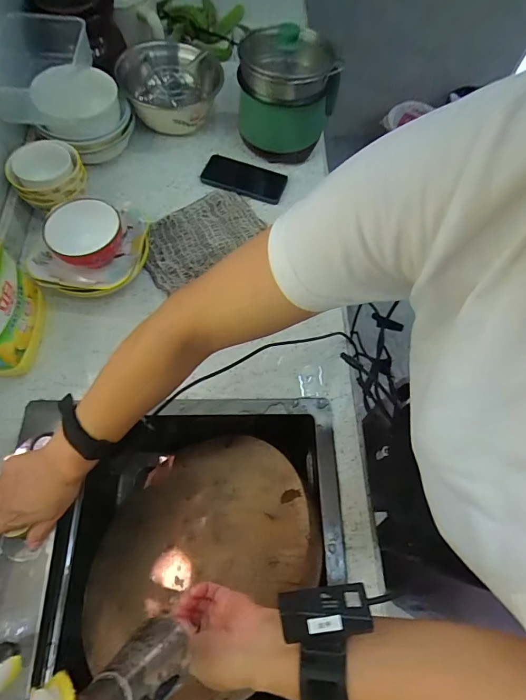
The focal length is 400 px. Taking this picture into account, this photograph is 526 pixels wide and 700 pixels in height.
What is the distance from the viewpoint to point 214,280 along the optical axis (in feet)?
1.09

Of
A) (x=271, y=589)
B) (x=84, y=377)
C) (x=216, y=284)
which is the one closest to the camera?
(x=216, y=284)

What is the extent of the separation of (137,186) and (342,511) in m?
0.70

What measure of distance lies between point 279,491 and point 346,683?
0.912 ft

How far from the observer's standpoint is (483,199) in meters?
0.19

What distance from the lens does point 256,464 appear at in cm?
62.8

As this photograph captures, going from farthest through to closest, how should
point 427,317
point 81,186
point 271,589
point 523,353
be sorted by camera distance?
point 81,186 → point 271,589 → point 427,317 → point 523,353

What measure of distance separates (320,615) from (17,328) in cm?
51.3

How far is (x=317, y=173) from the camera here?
85.9cm

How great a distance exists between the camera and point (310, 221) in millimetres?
258

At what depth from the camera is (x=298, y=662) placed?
0.31 metres

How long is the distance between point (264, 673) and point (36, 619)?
1.119ft

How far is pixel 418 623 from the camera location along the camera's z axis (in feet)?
1.05

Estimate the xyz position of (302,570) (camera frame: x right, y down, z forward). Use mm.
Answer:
(47, 266, 481)

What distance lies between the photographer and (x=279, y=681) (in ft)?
1.02

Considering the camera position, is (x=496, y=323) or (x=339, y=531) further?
(x=339, y=531)

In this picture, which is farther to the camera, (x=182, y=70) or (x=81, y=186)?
(x=182, y=70)

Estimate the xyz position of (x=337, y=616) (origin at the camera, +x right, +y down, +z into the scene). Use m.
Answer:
(0.056, 0.201, 0.301)

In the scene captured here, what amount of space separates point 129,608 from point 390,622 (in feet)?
1.29

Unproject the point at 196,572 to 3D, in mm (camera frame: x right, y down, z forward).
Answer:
(-91, 305, 545)

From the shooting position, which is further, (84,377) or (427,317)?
(84,377)

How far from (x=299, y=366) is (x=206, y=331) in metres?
0.32

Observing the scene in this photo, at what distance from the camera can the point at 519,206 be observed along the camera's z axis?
7.21 inches
